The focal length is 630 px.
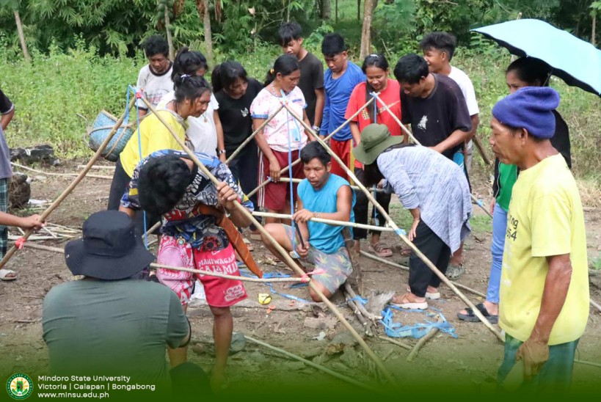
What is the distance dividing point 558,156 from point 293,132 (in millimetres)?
3269

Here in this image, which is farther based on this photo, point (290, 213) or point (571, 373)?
point (290, 213)

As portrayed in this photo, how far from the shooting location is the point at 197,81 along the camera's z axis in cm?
379

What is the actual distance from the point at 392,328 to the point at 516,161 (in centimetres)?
200

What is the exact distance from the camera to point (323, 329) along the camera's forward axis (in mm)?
4129

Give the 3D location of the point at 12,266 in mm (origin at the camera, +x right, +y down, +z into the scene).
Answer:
(-2383, 543, 5195)

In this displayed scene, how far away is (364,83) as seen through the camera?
509cm

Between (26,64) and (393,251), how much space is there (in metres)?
8.10

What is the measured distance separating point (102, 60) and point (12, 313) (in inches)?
305

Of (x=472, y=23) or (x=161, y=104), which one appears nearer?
(x=161, y=104)

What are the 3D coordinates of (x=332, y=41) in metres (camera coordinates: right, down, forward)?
(0.27, -1.36, 5.36)

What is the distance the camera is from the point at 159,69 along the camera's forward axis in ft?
18.3

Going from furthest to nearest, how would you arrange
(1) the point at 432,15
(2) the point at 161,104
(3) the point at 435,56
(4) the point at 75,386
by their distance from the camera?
(1) the point at 432,15, (3) the point at 435,56, (2) the point at 161,104, (4) the point at 75,386

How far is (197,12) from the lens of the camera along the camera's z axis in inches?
502

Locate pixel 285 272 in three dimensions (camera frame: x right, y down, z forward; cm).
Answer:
(-13, 58, 514)

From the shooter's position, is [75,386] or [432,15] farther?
[432,15]

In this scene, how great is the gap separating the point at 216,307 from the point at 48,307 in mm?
1262

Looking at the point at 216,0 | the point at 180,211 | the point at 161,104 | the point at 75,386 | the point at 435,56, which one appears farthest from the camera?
the point at 216,0

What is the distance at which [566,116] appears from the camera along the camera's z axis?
25.9ft

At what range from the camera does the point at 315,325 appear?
13.6ft

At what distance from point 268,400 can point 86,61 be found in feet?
30.0

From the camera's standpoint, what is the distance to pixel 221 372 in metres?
3.39

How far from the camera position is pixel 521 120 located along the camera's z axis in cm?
227
